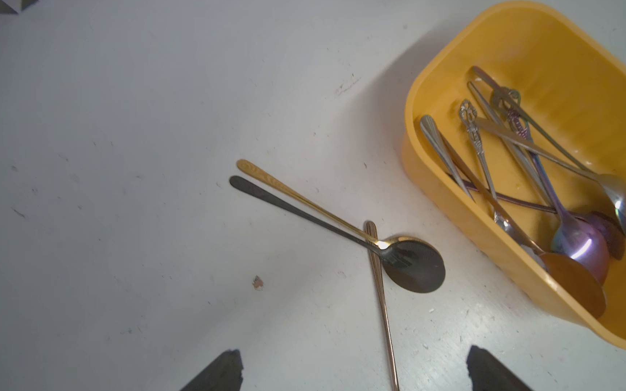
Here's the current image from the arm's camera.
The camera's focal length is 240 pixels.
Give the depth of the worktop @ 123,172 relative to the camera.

10.7 inches from the camera.

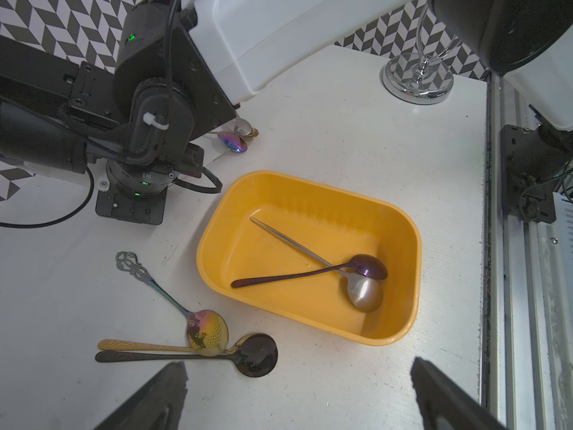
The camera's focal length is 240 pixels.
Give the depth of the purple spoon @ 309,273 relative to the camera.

12.5 inches from the camera.

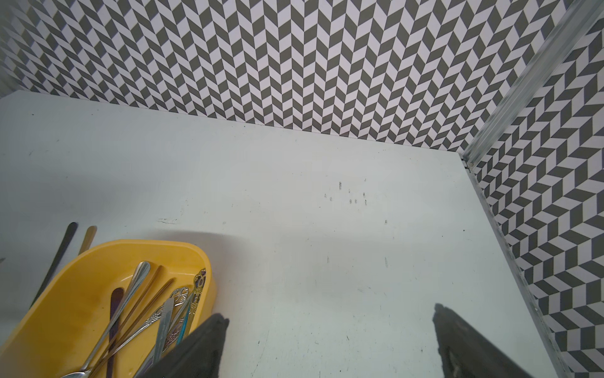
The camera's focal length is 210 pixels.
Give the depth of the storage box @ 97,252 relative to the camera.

10.2 inches from the camera.

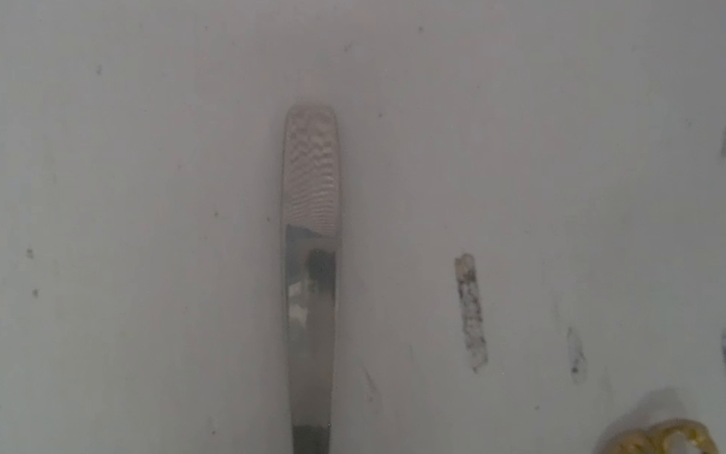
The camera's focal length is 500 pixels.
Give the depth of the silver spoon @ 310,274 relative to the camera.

3.8 inches from the camera.

